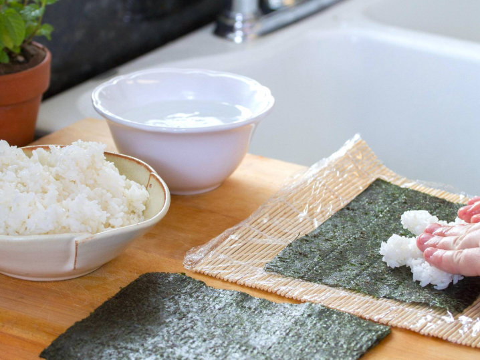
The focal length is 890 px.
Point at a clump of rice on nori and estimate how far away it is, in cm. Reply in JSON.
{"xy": [412, 253], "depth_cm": 70.6}
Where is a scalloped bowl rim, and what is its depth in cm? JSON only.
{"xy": [182, 130], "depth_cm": 75.9}
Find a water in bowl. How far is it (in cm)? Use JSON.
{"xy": [187, 113], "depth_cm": 83.8}
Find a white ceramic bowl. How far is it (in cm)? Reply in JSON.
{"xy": [184, 143], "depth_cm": 77.6}
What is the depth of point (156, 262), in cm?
72.7
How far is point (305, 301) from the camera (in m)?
0.68
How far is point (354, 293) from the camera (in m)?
0.68
